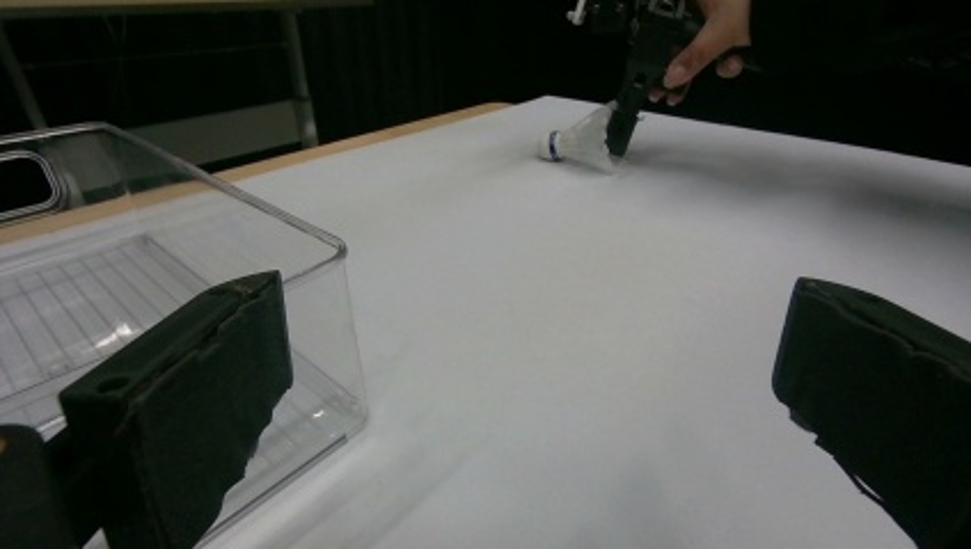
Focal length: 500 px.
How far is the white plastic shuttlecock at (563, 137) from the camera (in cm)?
46.9
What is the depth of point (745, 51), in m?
0.396
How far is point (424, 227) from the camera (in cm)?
35.6
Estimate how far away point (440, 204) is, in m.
0.390
